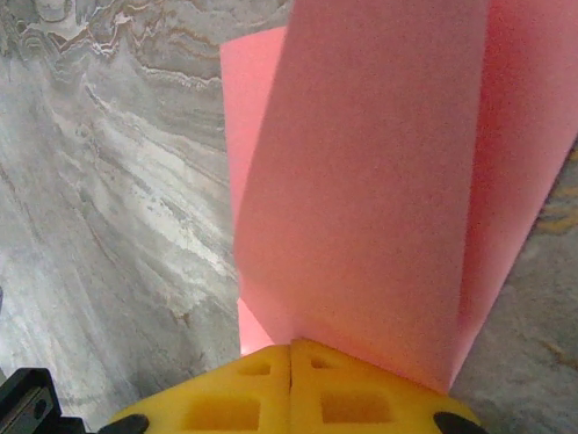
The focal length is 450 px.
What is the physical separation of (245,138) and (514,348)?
6.3cm

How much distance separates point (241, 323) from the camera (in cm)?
11.2

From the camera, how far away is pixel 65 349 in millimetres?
246

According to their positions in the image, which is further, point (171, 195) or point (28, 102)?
point (28, 102)

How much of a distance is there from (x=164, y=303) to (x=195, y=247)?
0.103 feet

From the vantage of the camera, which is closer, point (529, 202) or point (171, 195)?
point (529, 202)

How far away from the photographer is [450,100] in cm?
6.0

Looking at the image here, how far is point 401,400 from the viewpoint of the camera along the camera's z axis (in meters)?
0.069

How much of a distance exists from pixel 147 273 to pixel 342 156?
0.098m

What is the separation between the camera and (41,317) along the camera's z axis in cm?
27.6

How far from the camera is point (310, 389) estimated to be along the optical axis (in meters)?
0.072

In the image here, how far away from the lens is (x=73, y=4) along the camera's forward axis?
0.516ft

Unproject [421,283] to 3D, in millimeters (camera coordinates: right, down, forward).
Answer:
(20, 10, 70)

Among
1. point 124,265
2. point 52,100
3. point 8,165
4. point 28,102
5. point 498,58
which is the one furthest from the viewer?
point 8,165

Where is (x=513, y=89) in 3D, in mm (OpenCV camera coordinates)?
(28, -16, 57)

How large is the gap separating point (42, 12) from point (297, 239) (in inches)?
6.56

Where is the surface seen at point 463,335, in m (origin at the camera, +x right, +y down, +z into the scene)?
(0.026, 0.018, 0.069)

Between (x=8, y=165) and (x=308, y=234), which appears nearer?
(x=308, y=234)

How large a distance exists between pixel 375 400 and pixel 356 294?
1.7 cm

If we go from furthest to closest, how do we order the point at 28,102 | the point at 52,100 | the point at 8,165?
the point at 8,165, the point at 28,102, the point at 52,100

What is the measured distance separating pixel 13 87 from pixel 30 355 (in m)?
0.189

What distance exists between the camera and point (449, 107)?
6.0 cm

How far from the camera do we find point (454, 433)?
0.197 feet
